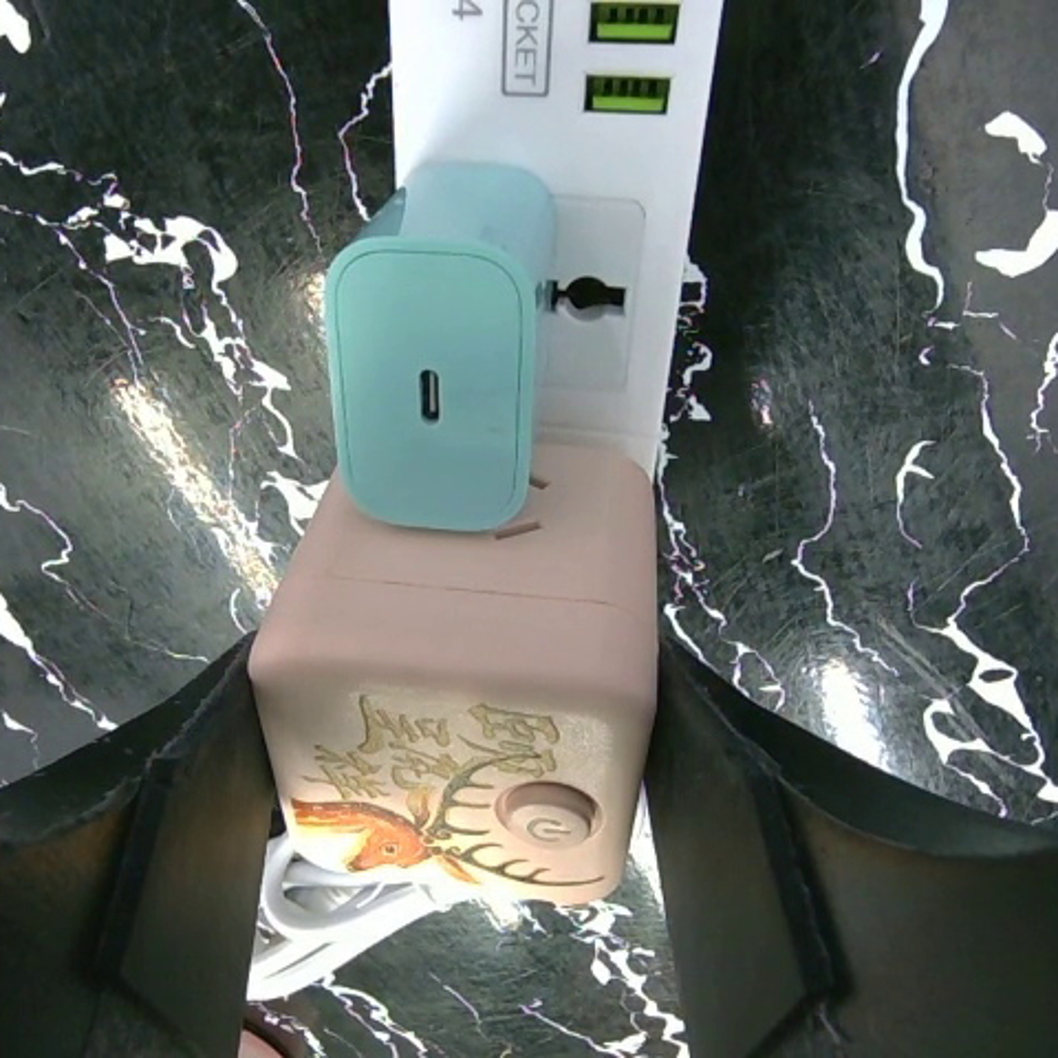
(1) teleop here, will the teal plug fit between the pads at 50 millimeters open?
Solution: Yes
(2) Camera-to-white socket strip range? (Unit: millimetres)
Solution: 129
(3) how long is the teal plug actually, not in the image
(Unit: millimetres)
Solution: 56
